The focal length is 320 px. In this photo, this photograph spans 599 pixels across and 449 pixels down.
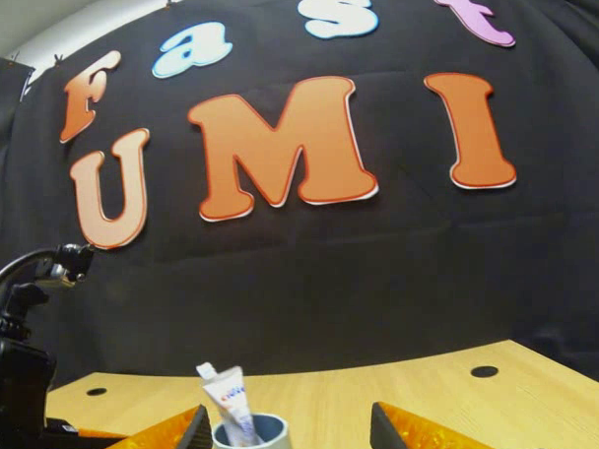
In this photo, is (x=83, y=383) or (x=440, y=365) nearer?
(x=440, y=365)

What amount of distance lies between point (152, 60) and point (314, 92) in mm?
498

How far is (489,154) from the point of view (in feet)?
1.771

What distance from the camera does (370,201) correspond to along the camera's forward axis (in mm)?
589

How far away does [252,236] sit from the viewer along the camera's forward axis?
63.6cm

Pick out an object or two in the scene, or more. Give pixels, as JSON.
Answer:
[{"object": "wooden desktop", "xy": [535, 416]}]

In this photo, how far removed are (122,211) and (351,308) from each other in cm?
60.2

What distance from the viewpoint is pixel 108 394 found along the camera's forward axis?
532 millimetres

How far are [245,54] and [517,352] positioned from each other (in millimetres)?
936

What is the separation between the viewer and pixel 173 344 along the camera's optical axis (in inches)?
26.22

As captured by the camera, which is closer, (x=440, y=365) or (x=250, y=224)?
(x=440, y=365)

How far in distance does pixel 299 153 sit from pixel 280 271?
0.889 ft

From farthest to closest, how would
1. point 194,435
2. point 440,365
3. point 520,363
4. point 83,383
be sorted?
point 83,383
point 440,365
point 520,363
point 194,435

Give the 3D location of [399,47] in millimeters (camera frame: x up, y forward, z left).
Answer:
(471, 588, -228)

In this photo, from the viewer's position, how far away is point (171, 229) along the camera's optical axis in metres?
0.672

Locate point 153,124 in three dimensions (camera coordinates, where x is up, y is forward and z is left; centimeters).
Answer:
(29.6, 68.9, 35.1)

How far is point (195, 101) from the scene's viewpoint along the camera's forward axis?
0.667 meters

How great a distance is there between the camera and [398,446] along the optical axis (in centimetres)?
8.8
